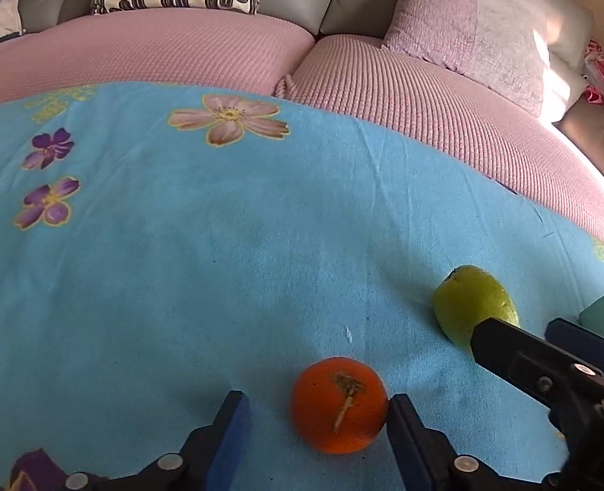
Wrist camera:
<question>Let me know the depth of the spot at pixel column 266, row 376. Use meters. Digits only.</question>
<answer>0.122</answer>
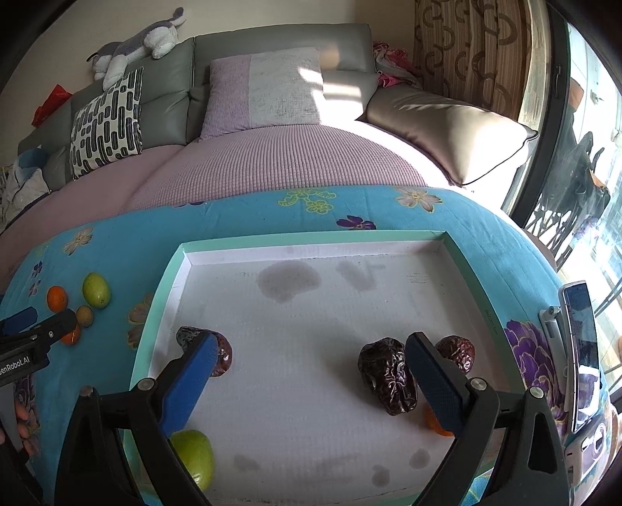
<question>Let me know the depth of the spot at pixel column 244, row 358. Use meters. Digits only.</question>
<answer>0.174</answer>
